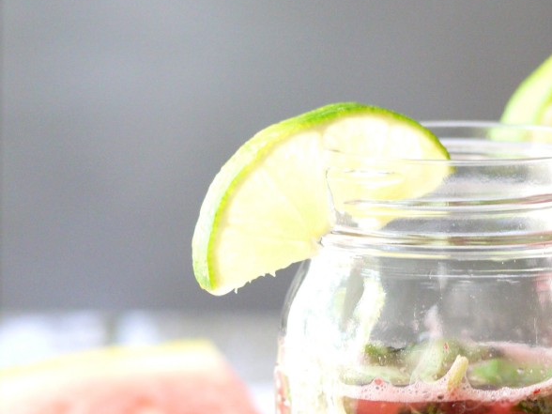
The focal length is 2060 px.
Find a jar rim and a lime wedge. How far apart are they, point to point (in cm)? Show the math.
Jar rim: pixel (478, 187), depth ≈ 43.9 cm
Lime wedge: pixel (296, 191), depth ≈ 43.7 cm
Difference across the image ≈ 3.9 cm
Depth difference = 43.9 − 43.7 = 0.2 cm
Distance = √(difference across the image² + depth difference²) = √(3.9² + 0.2²) = 3.9 cm
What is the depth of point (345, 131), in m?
0.437
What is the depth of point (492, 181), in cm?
43.8
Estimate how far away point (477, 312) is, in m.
0.435
